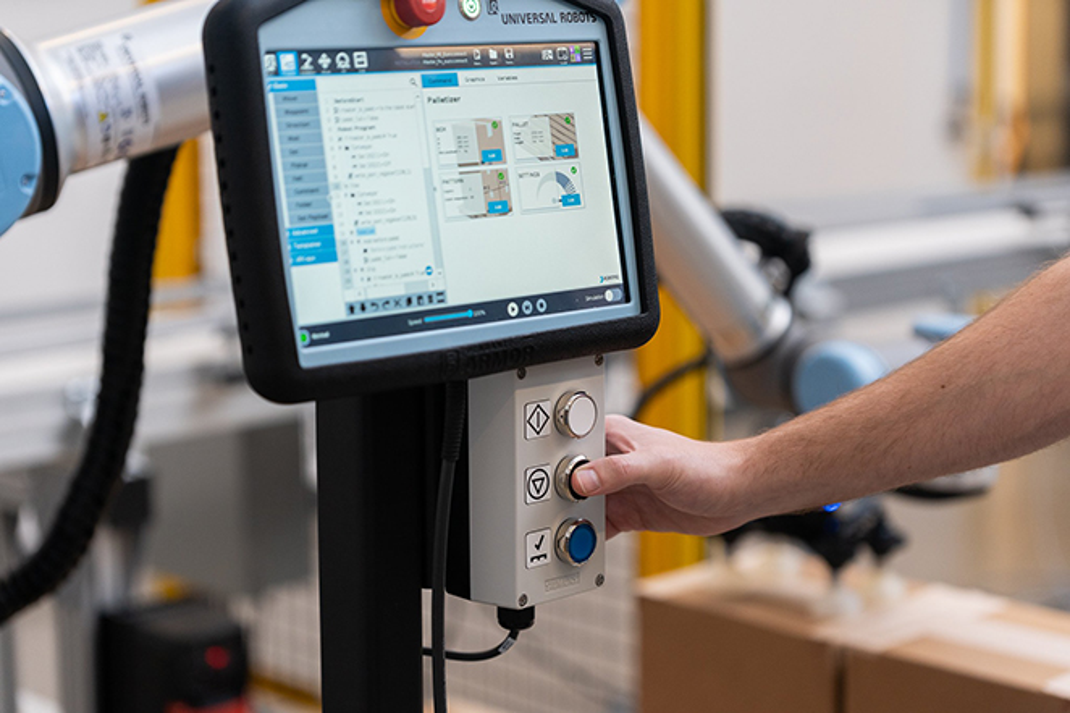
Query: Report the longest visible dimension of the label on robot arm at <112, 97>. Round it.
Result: 0.1 m
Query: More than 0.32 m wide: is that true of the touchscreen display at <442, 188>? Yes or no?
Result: No
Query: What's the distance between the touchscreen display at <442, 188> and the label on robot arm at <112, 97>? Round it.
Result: 0.3 m
